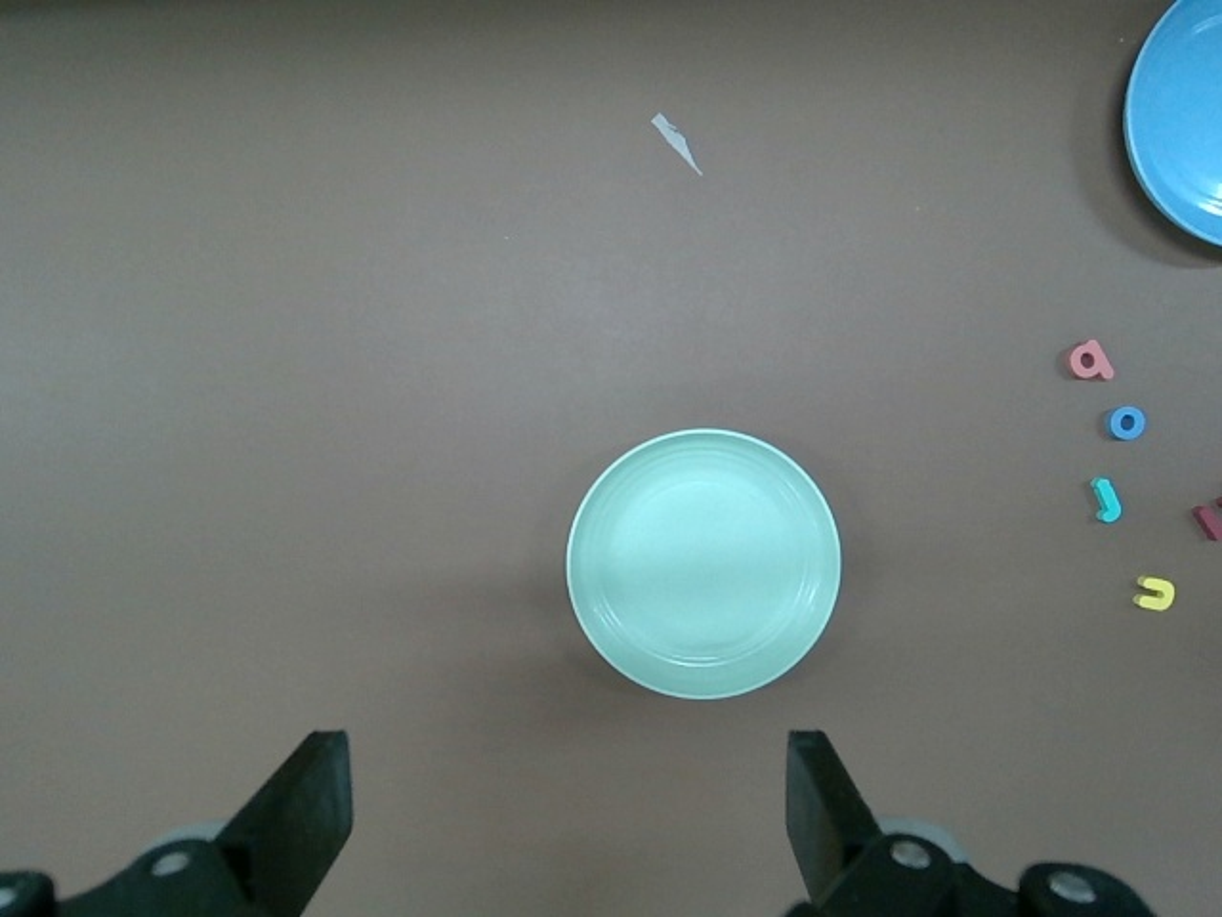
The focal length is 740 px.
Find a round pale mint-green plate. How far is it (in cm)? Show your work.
Position in the image: (701, 539)
Edge pixels: (568, 564), (839, 564)
Size in pixels = 839 - 568 = 271 px
True size ~ 19.6 cm
Distance from the camera = focal length * true size / size in pixels = 740 * 19.6 / 271 = 53.5 cm
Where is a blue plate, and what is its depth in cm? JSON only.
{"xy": [1173, 106], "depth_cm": 52.4}
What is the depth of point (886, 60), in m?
0.530
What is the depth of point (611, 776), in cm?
57.2
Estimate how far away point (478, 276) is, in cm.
54.7
